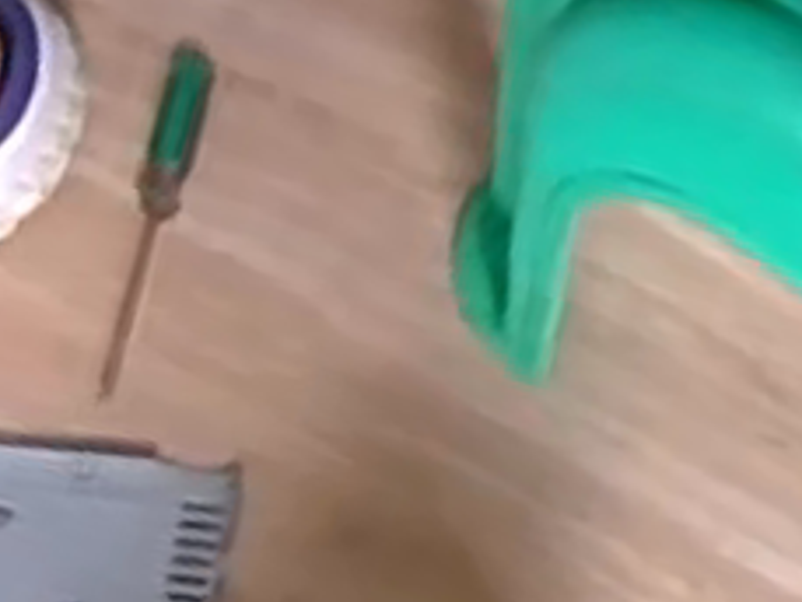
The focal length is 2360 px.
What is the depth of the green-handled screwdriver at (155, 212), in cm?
70.7
